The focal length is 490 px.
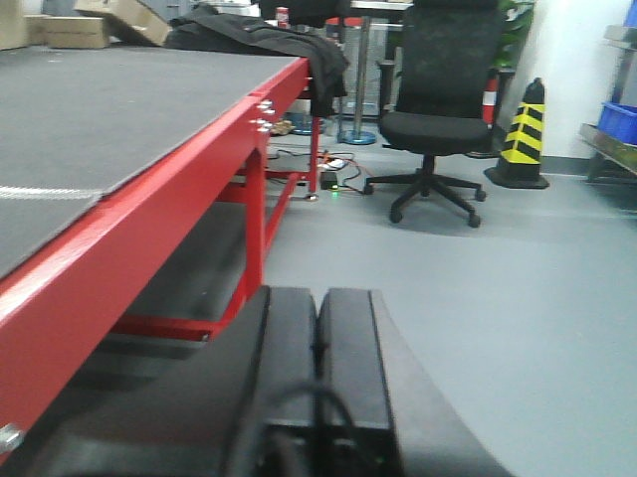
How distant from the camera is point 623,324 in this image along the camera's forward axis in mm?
1675

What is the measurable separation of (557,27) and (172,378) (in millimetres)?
3308

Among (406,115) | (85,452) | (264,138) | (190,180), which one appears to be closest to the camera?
(85,452)

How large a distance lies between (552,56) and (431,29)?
0.90 m

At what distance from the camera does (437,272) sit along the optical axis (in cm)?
194.5

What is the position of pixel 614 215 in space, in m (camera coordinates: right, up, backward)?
(1.601, 0.007, -2.571)

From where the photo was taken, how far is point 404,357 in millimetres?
95

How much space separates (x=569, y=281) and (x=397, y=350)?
210.1 centimetres

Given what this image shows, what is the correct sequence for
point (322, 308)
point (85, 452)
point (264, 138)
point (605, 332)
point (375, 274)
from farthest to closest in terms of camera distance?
point (375, 274) → point (605, 332) → point (264, 138) → point (322, 308) → point (85, 452)

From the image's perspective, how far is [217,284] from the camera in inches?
71.08

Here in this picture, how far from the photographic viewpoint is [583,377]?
1.43 m

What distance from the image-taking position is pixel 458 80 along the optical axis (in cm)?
248.6

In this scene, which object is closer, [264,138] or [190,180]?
[190,180]

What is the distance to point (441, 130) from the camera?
2.23m

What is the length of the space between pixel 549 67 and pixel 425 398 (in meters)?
3.27

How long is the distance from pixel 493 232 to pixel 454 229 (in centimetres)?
17.7

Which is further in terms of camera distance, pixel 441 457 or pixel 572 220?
pixel 572 220

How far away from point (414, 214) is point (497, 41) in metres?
0.93

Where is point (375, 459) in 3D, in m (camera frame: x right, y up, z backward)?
(0.011, -0.037, -0.075)

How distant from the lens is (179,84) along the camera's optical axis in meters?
1.00

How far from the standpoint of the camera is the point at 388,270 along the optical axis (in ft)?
6.39

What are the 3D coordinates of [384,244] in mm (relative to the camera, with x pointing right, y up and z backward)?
(343, -125, -2152)

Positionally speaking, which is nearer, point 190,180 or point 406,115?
point 190,180
